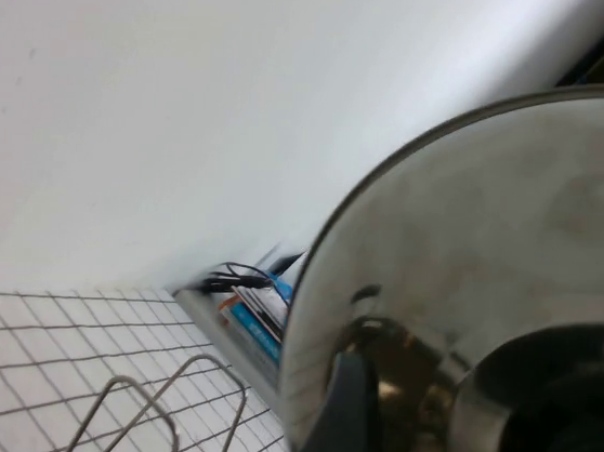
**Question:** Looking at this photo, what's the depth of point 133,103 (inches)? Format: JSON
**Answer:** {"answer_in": 19.8}

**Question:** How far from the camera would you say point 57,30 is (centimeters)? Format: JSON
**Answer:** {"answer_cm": 39.8}

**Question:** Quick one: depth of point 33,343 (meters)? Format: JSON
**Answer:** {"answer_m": 0.557}

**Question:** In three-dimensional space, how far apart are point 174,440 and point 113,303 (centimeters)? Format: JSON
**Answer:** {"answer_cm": 20.0}

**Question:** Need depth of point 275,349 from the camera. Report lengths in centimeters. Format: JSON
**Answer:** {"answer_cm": 91.6}

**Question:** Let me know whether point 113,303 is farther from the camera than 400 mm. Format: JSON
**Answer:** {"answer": true}

